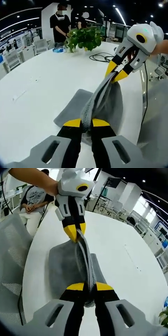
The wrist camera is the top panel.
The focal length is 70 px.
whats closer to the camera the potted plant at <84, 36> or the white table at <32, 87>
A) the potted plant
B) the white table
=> B
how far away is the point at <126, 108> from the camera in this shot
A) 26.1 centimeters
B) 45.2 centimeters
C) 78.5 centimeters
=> A
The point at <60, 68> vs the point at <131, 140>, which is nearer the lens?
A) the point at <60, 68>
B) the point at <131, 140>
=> B
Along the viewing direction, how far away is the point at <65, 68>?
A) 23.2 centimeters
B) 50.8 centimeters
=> B
